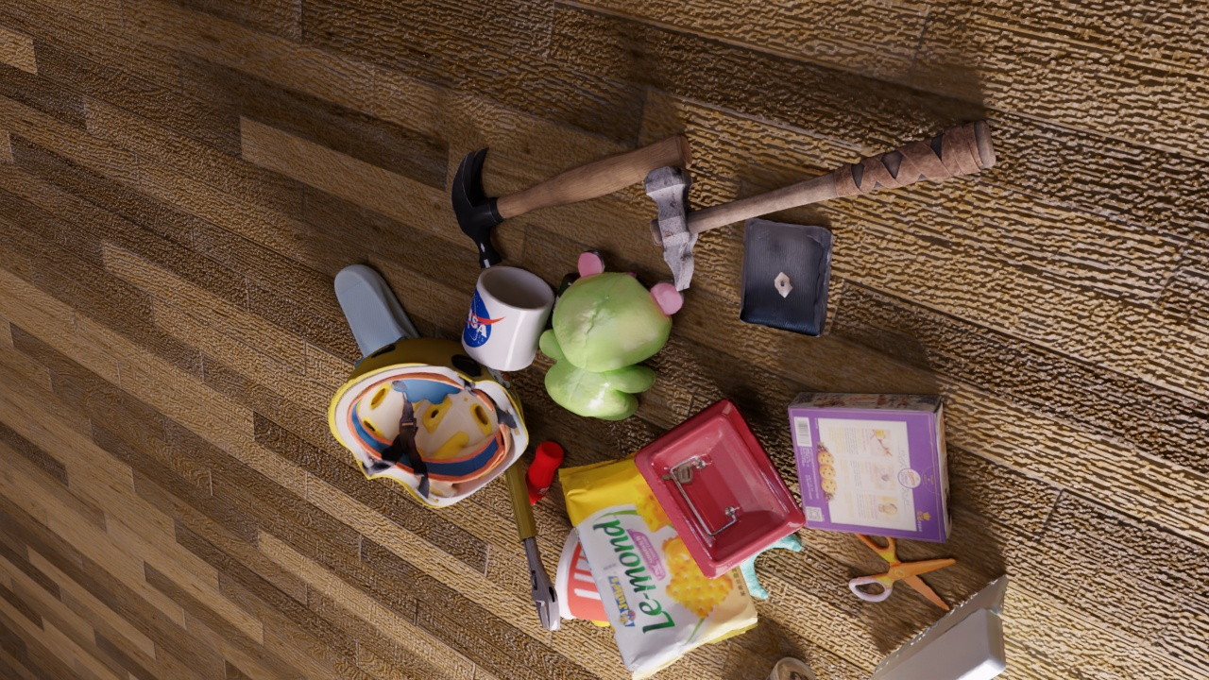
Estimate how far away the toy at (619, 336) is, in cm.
97.4
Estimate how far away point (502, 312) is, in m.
0.998
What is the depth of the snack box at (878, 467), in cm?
88.2
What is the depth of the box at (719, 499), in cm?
92.0
